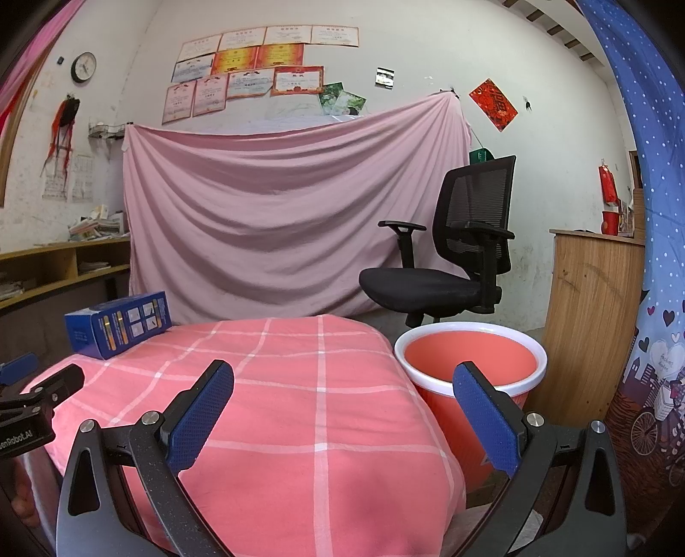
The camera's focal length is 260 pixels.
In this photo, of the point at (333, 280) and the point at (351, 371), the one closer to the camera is the point at (351, 371).
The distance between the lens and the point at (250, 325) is 50.2 cm.
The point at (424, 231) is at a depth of 123.8 cm.
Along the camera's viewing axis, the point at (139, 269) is 102.7 cm out.
